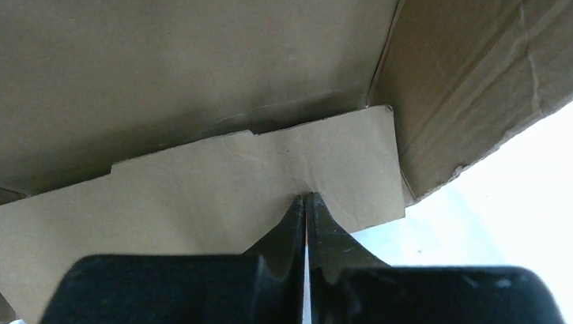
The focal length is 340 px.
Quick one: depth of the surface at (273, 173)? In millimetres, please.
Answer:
154 mm
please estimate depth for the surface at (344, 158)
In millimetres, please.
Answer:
153 mm
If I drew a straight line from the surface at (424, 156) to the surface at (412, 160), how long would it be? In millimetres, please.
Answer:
10 mm
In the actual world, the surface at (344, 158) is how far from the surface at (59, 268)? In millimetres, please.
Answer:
135 mm
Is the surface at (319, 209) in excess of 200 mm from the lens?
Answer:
no
